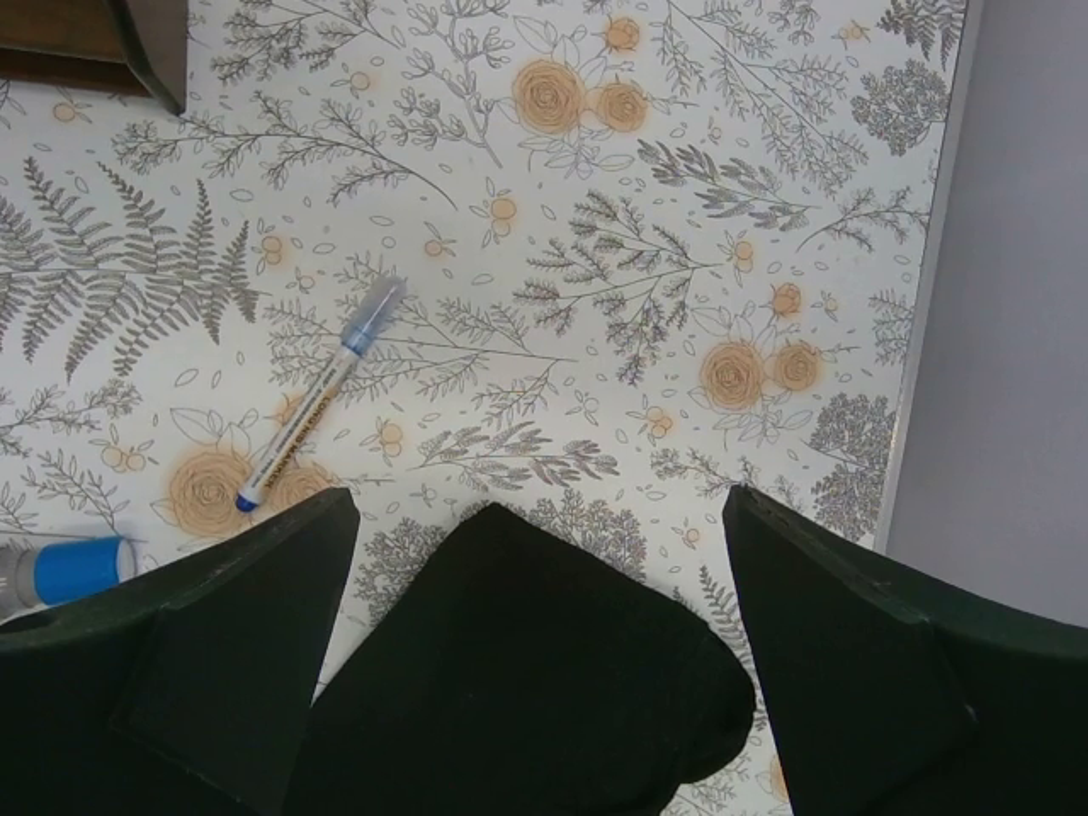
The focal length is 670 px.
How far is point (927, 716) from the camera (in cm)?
7.0
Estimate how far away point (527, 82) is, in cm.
35.0
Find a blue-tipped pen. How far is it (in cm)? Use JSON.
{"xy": [315, 417], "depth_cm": 32.3}
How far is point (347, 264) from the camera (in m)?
0.333
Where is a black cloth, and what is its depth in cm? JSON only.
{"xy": [512, 680], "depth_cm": 34.1}
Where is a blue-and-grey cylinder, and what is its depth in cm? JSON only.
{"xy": [62, 570], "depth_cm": 28.5}
